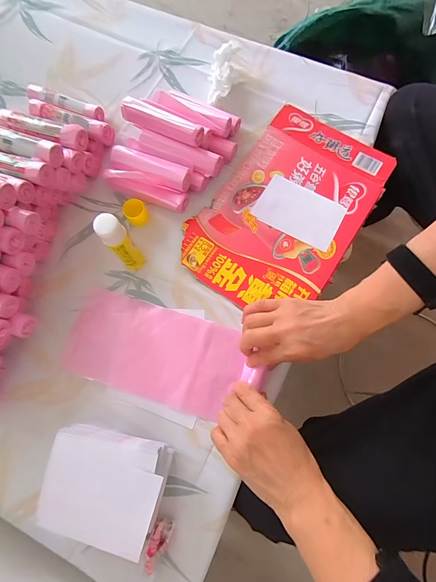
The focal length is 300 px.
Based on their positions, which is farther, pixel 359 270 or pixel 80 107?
pixel 359 270

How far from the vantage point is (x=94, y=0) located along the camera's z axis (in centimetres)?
55.6

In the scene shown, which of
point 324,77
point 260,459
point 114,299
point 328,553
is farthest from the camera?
point 324,77

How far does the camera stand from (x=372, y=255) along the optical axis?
0.892m

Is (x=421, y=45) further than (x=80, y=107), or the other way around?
(x=421, y=45)

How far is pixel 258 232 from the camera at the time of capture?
1.424 feet

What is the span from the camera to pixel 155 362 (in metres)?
0.387

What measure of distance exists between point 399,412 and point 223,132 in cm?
42.8

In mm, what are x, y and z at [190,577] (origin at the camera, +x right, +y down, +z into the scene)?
(-29, 305, 323)

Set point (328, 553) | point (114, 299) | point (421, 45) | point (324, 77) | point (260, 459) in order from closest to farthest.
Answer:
point (328, 553) < point (260, 459) < point (114, 299) < point (324, 77) < point (421, 45)

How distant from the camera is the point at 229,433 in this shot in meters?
0.301

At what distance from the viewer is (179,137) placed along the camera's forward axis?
1.366 feet

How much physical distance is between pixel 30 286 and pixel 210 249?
0.244 meters

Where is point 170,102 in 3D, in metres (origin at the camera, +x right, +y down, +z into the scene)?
(-0.067, -0.266, 0.430)

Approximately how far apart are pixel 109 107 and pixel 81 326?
0.355 m

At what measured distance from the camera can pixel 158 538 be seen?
0.325 metres

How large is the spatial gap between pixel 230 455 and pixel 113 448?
12.4cm

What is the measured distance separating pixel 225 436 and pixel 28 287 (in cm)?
31.3

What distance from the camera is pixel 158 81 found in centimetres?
50.6

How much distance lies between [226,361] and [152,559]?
218 millimetres

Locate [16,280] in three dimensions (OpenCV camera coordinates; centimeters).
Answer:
(-23.5, -1.2, 35.5)

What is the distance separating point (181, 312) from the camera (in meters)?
0.408

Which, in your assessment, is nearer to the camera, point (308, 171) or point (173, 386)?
point (173, 386)
